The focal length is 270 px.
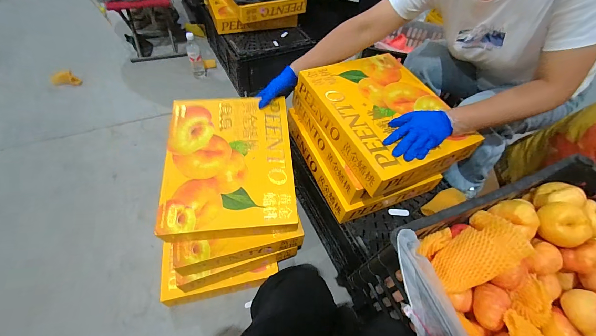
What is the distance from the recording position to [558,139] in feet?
2.895

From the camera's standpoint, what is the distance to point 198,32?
164.7 centimetres

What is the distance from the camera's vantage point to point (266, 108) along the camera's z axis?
79.7cm

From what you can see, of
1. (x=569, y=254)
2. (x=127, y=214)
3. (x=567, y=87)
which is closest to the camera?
(x=569, y=254)

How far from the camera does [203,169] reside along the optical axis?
0.690m

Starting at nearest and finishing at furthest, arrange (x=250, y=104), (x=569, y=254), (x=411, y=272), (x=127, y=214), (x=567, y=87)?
(x=411, y=272)
(x=569, y=254)
(x=567, y=87)
(x=250, y=104)
(x=127, y=214)

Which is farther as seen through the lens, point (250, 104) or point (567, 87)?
point (250, 104)

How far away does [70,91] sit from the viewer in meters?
1.287

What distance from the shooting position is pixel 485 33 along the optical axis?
688mm

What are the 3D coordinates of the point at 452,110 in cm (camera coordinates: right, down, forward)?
(37.6, -14.0, 65.2)

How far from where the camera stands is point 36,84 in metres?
1.260

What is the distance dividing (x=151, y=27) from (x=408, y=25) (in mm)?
1456

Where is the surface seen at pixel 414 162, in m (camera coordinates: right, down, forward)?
(0.262, -0.012, 0.603)

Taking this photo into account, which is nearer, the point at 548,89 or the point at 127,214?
the point at 548,89

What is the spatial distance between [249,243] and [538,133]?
1.105 metres

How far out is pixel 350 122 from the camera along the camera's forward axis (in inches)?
25.91

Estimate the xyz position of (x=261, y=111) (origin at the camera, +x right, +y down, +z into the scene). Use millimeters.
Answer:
(-107, -168, 794)

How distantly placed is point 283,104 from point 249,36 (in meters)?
0.739

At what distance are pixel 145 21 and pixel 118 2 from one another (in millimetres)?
296

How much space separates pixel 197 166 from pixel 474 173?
0.881 metres

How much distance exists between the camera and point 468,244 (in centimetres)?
46.0

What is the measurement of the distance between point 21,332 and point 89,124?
0.853 metres

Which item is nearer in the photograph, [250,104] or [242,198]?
[242,198]
